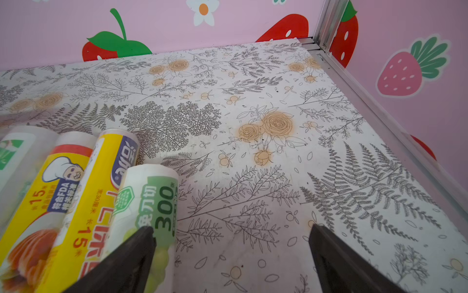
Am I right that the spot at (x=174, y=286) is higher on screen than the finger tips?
No.
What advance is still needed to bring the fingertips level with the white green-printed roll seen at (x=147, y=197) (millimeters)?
Around 33 millimeters forward.
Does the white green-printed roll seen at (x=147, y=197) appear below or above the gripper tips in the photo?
The white green-printed roll seen at (x=147, y=197) appears above the gripper tips in the photo.
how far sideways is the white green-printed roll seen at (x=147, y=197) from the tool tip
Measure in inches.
About 2.6 inches left.
